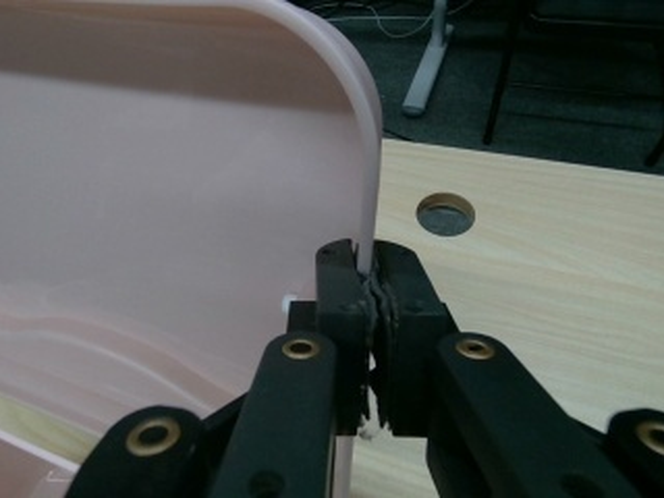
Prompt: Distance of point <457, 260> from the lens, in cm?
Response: 36.2 centimeters

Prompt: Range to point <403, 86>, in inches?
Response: 60.0 inches

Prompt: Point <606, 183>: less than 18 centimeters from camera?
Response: no

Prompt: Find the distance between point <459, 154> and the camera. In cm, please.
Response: 43.2 centimeters

